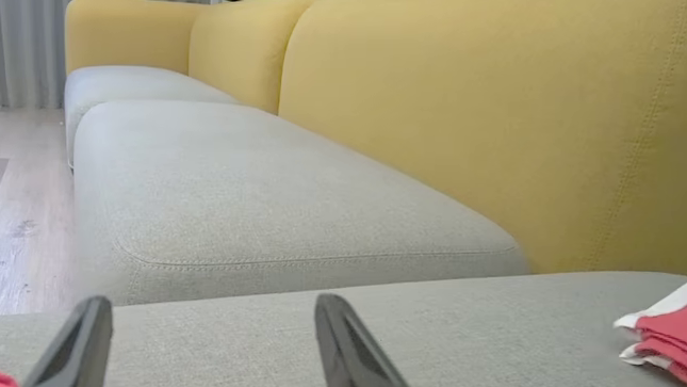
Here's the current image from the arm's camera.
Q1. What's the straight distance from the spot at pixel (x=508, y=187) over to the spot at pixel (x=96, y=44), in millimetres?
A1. 2233 millimetres

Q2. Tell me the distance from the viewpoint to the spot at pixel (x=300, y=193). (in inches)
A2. 27.7 inches

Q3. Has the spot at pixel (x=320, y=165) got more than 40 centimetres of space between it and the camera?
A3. yes

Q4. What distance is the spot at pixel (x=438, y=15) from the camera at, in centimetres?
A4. 104.7 centimetres

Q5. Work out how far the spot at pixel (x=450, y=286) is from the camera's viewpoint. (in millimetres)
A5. 463 millimetres

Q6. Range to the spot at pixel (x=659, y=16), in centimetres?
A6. 72.2 centimetres

